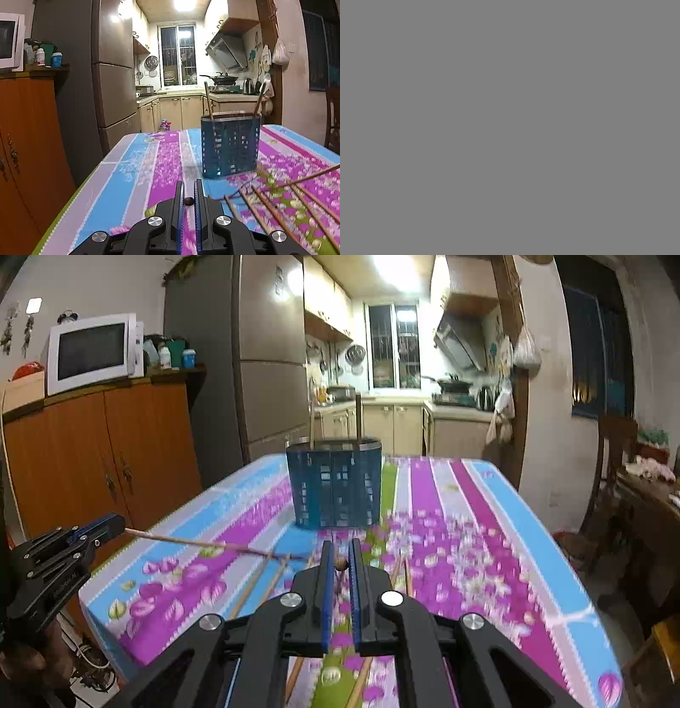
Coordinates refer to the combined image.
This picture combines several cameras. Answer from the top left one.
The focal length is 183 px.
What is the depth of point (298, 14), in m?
1.313
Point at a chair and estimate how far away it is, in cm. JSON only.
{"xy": [336, 116], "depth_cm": 156.9}
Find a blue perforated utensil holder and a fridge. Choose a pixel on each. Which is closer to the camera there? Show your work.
Blue perforated utensil holder: at (229, 148), depth ≈ 40.0 cm
Fridge: at (100, 54), depth ≈ 80.3 cm
Comparison: 40.0 < 80.3
Closer to the camera: blue perforated utensil holder
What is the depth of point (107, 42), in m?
0.870
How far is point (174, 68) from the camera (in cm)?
365.8
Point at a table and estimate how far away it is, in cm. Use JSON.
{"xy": [135, 172], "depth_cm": 47.4}
